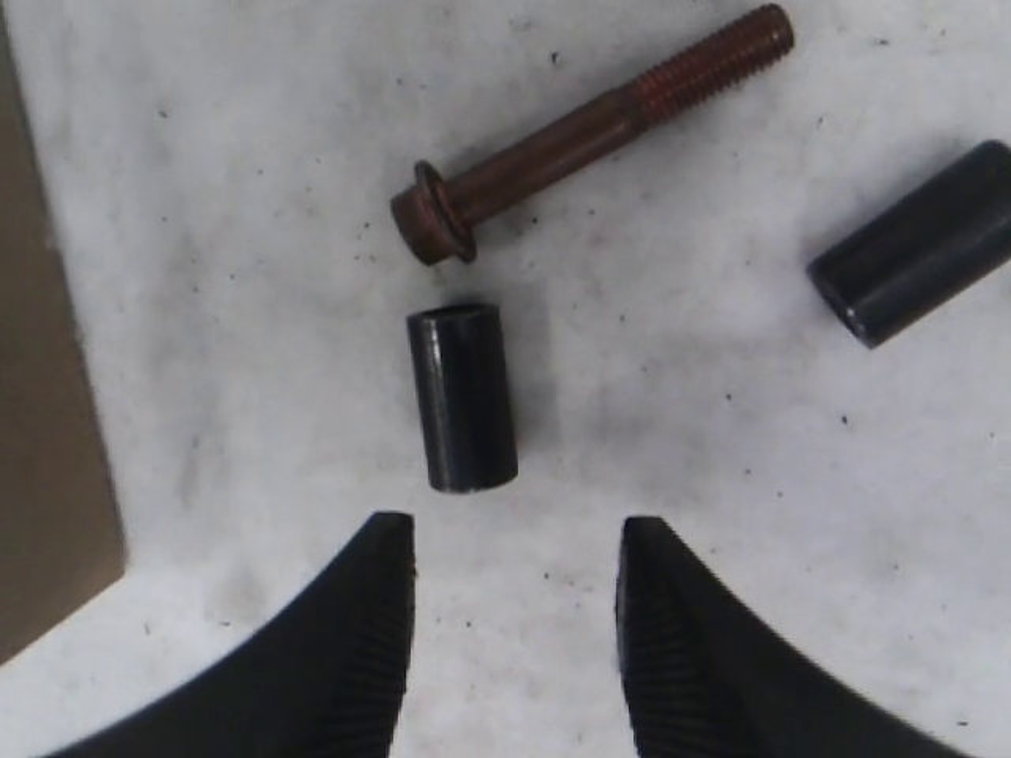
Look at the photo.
What is the longest measurement of the black sleeve at x=463, y=395?
Answer: ~1.4 inches
I'm curious how wide the black sleeve at x=463, y=395 is.
Answer: ~0.7 inches
Estimate depth: the rusty bolt at x=585, y=133.
Answer: ~5.3 inches
How far into the scene is the black sleeve at x=463, y=395, counting from the camera?
Answer: ~5.6 inches
